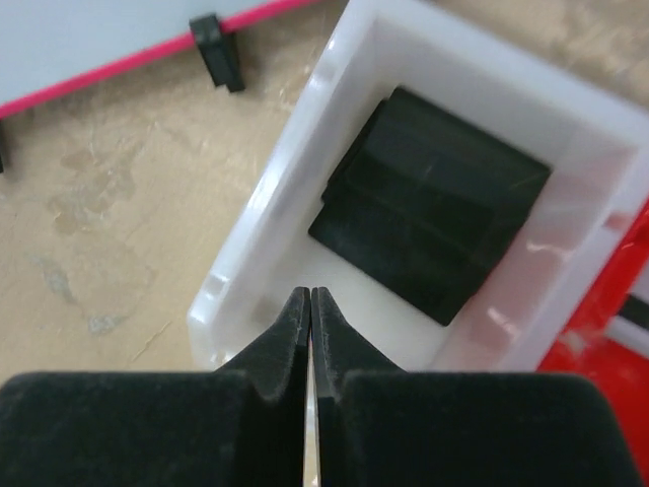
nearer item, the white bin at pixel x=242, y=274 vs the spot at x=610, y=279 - the spot at x=610, y=279
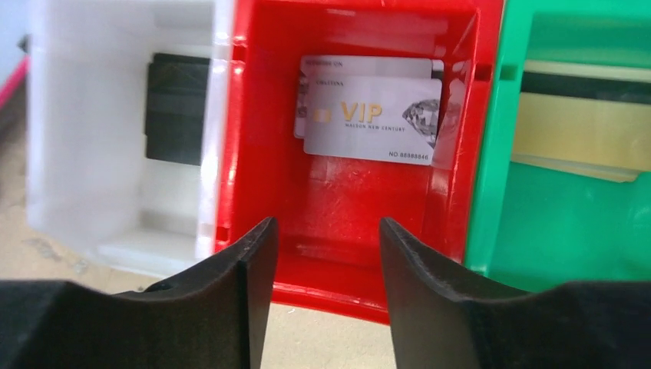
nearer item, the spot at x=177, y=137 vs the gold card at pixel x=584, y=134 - the gold card at pixel x=584, y=134
